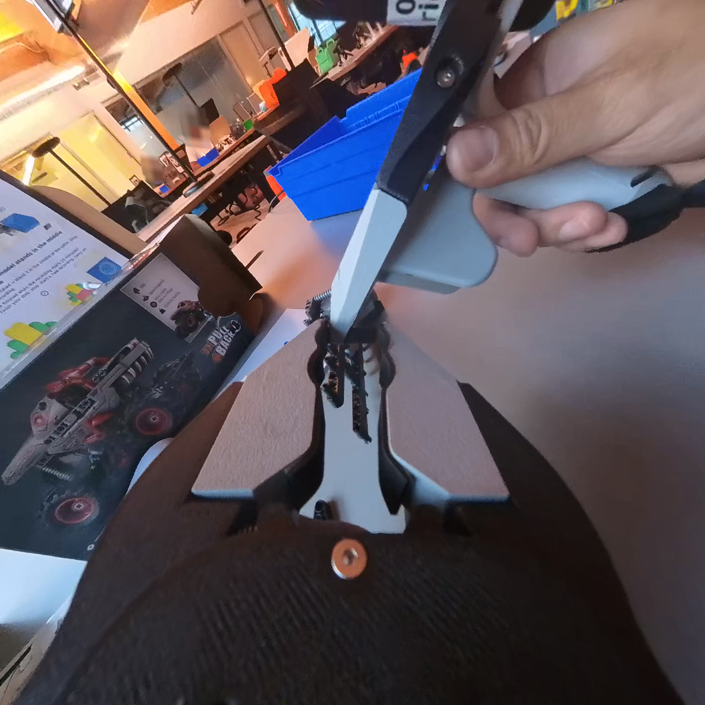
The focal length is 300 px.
front-most of point (424, 223), point (313, 512)	point (424, 223)
point (313, 512) → point (424, 223) length	18.3 centimeters
estimated depth of point (273, 147)	333.1 centimeters
point (353, 248) distance from point (148, 203)	261.4 centimeters
point (156, 133) z-depth	174.3 centimeters
viewer distance to point (148, 203)	206.9 centimeters
depth to point (353, 248)	12.0 centimeters
depth reading for point (552, 75)	11.6 centimeters
